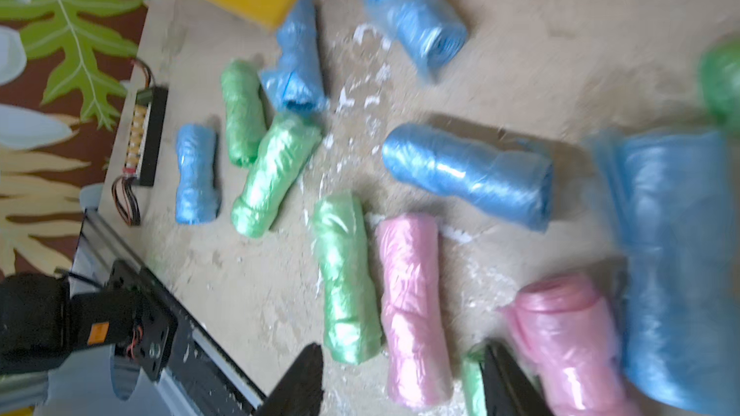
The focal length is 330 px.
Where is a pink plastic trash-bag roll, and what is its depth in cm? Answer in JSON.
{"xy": [407, 236], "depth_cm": 20.1}
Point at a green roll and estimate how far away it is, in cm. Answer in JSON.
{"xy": [351, 310], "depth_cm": 22.1}
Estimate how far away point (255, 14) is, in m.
0.10
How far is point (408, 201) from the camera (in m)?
0.24
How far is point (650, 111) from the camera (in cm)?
16.9
